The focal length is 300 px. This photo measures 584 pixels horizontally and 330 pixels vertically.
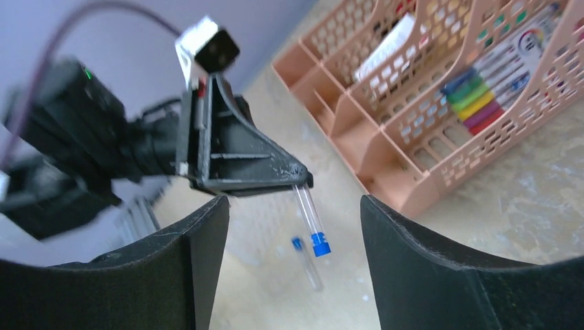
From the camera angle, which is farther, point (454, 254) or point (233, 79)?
point (233, 79)

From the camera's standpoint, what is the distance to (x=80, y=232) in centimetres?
69.3

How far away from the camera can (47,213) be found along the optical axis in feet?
0.877

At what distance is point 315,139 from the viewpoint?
0.519 metres

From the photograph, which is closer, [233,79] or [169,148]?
[169,148]

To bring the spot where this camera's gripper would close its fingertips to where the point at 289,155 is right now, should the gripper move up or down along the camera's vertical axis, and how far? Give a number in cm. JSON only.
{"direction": "up", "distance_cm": 2.7}

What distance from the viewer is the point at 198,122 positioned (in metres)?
0.255

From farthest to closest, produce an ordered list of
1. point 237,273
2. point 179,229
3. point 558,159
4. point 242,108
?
point 237,273, point 558,159, point 242,108, point 179,229

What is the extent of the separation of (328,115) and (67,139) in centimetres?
36.7

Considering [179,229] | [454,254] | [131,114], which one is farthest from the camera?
[131,114]

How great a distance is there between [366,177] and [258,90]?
0.342 metres

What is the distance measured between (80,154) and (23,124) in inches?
1.81

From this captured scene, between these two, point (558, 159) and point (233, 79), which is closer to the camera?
point (558, 159)

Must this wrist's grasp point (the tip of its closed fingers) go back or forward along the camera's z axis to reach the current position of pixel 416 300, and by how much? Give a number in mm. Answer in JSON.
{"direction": "back", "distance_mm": 70}

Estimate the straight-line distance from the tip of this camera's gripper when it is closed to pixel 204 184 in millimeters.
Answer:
113

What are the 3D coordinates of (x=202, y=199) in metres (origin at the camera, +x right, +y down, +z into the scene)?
(-0.198, 0.062, 0.618)

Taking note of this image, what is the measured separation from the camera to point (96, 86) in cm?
23.4

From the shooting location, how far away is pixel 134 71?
58.0 centimetres

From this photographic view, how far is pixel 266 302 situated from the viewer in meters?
0.455

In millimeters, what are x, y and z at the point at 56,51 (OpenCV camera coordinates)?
(-405, -198, 495)

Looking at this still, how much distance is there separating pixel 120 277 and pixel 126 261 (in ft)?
0.034

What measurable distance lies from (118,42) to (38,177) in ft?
1.232

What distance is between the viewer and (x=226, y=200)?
0.139m

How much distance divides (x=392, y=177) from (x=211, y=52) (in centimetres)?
28.3

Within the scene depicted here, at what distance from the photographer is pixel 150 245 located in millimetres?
84

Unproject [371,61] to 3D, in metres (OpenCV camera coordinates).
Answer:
(0.111, -0.163, 0.448)

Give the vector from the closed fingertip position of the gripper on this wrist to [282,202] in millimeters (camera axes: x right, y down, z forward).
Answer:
(-25, 40, 357)
